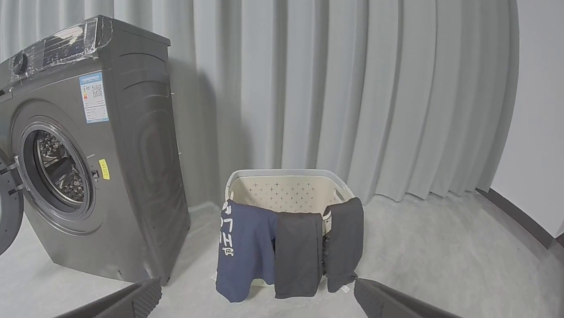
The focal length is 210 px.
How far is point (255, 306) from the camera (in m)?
0.629
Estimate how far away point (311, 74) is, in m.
0.832
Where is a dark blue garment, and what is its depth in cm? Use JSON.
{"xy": [248, 228], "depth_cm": 52.6}
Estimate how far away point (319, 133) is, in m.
1.025
